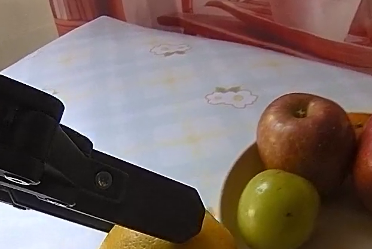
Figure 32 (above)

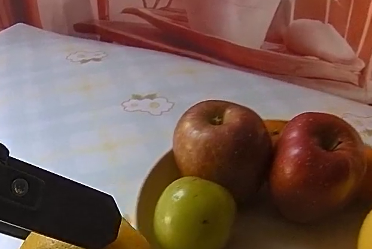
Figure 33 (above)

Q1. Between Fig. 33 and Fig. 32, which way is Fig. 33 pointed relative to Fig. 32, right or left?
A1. right

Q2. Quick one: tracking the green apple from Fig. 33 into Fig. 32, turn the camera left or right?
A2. right

